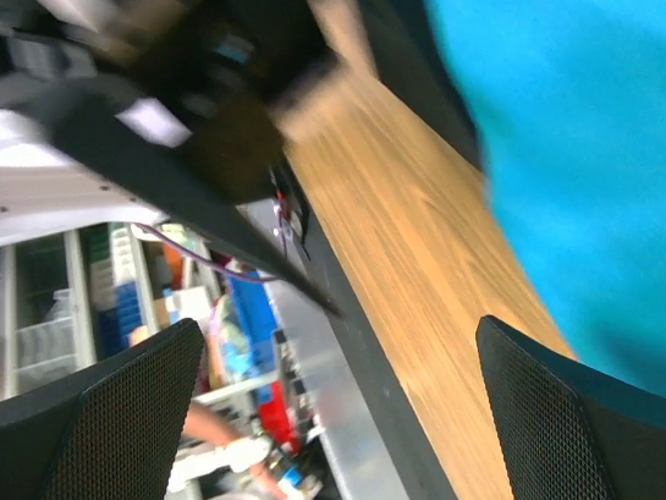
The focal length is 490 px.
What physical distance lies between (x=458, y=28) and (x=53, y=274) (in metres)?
2.691

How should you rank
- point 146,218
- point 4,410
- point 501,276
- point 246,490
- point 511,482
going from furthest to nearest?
point 246,490 → point 146,218 → point 501,276 → point 511,482 → point 4,410

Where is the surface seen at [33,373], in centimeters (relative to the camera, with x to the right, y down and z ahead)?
(-125.4, 51.8, 204.6)

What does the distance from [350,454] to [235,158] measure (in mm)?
578

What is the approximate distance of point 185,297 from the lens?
2256 millimetres

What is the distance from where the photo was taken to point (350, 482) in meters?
0.747

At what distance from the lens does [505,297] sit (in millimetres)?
211

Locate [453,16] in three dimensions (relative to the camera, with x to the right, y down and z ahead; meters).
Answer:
(0.040, -0.077, 0.160)

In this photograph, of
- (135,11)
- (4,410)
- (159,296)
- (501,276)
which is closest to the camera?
(4,410)

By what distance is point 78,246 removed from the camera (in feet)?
8.372

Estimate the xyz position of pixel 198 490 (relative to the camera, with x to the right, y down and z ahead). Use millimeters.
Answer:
(-560, 1004, 1996)

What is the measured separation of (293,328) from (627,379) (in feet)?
2.316

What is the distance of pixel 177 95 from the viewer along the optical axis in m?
0.183

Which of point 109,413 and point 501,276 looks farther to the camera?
point 501,276

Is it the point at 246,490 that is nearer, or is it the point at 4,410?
the point at 4,410

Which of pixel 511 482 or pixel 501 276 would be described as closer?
pixel 511 482

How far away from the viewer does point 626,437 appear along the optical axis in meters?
0.066

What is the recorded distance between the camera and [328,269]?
1.641ft

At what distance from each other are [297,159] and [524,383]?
417mm

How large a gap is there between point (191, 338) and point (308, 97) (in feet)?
0.408

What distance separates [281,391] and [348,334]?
0.702 metres

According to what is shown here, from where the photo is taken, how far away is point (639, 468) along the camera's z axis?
6.2 cm

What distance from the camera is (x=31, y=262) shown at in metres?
2.473
